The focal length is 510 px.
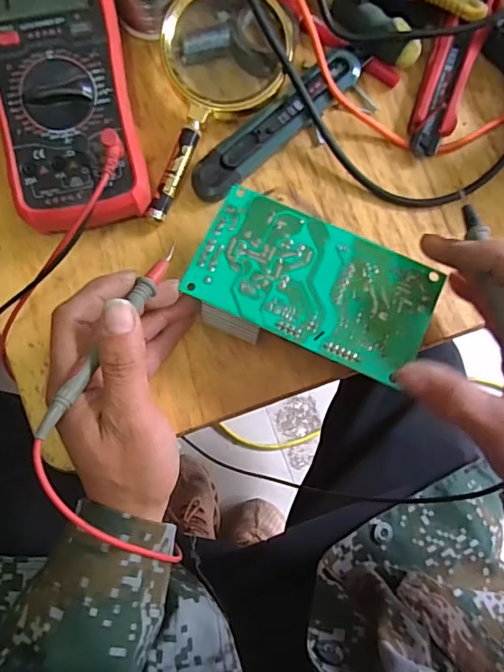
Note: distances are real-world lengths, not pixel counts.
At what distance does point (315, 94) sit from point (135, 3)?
0.140 m

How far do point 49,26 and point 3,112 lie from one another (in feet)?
0.204

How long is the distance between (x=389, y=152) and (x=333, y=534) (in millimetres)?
317

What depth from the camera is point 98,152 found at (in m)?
0.329

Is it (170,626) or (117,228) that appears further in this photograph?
(117,228)

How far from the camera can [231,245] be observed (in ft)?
1.088

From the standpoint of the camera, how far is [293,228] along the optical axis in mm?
339

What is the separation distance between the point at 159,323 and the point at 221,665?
0.228m

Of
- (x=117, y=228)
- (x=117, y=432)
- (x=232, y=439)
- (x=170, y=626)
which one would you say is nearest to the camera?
(x=117, y=432)

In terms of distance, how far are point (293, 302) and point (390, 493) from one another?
0.269 m

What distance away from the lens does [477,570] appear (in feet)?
1.488

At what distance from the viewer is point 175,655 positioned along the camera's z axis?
319mm

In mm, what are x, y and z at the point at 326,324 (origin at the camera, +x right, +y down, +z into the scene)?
(46, -6, 317)

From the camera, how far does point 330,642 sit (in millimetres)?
328

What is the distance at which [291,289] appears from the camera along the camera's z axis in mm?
325

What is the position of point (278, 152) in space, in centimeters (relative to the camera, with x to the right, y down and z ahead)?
(1.9, -13.1, 38.6)

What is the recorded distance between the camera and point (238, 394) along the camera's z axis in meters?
0.356

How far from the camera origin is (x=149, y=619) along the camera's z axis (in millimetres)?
283

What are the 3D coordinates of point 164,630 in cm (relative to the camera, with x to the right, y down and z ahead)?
(-5.9, 19.9, 32.3)

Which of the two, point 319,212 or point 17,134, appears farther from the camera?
point 319,212

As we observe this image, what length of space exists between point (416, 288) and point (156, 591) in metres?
0.249

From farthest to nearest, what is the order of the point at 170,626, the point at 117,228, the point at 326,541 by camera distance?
the point at 326,541, the point at 117,228, the point at 170,626

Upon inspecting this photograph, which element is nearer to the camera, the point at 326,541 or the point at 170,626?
the point at 170,626
